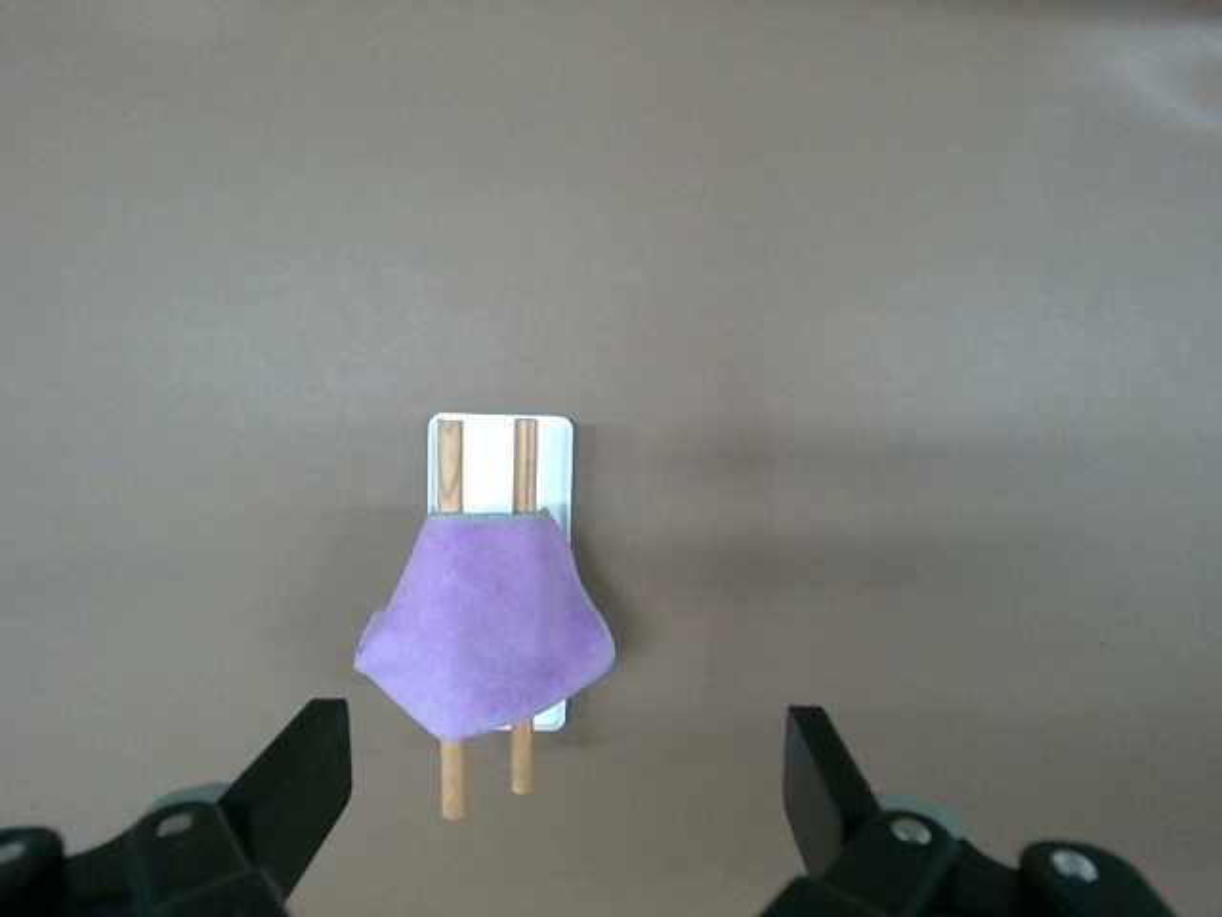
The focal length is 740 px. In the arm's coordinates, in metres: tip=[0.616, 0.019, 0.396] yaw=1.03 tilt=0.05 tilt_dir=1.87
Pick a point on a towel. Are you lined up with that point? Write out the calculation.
Towel: at (485, 642)
Going straight down, the gripper lands at: (586, 523)
Offset right in the picture: about -0.059 m
Offset up in the picture: about -0.054 m
Picture right, in the arm's axes = (cos(yaw), sin(yaw)) = (cos(1.03), sin(1.03)) = (0.515, 0.857)
Picture up, in the arm's axes = (-sin(yaw), cos(yaw)) = (-0.857, 0.515)
Move = offset right * picture right + offset up * picture up = -0.059 * (0.515, 0.857) + (-0.054) * (-0.857, 0.515) = (0.016, -0.078) m
New position = tip + move = (0.616, 0.019) + (0.016, -0.078) = (0.632, -0.059) m
Length of the move = sqrt(0.016^2 + (-0.078)^2) = 0.080 m
Lined up (within 0.02 m)? 0.080 >= 0.02, so no
